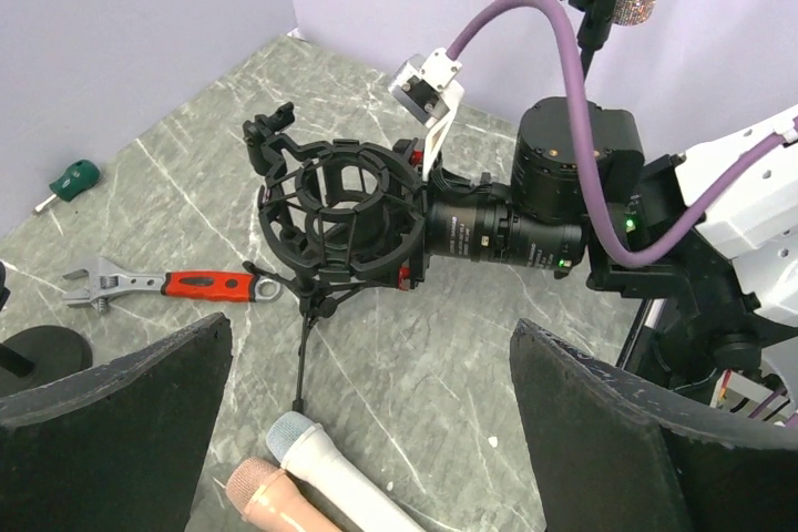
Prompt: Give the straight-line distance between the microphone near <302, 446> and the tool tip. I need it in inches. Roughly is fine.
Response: About 12 inches.

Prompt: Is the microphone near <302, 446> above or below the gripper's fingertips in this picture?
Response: Below.

